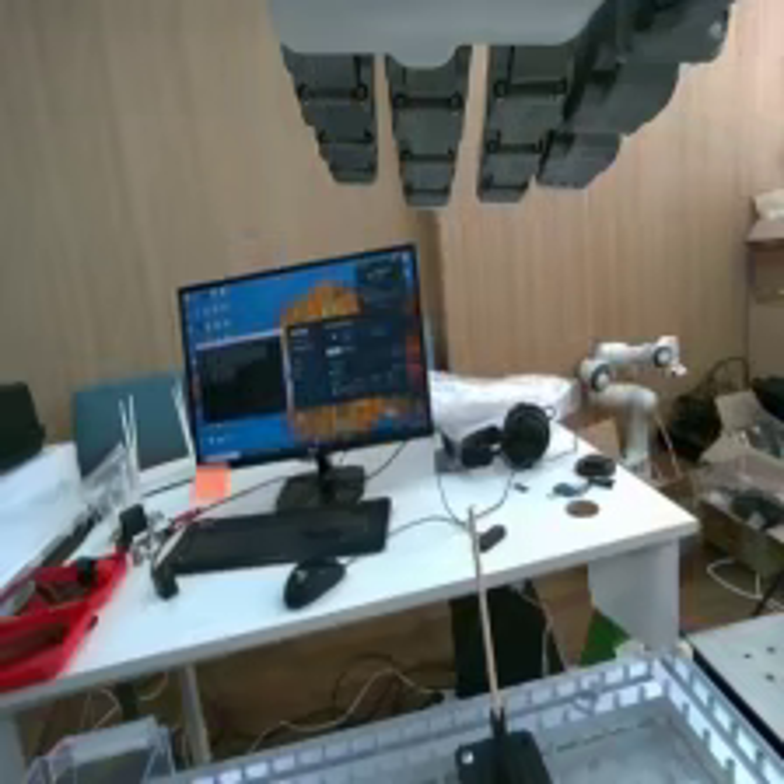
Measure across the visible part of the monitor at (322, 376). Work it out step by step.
True span: about 52.7 cm
Edge pixels: (191, 390), (424, 366)
Span in the image = sqrt((424 - 191)^2 + (390 - 366)^2) = 234 px
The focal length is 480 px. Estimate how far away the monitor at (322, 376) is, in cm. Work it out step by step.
Distance = focal length * true span / span in the image = 480 * 52.7 / 234 = 108.1 cm
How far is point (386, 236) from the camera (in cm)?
274.5
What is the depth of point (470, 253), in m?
2.638
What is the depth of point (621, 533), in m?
0.789
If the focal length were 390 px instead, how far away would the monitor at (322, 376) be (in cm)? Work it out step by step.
Distance = focal length * true span / span in the image = 390 * 52.7 / 234 = 87.8 cm
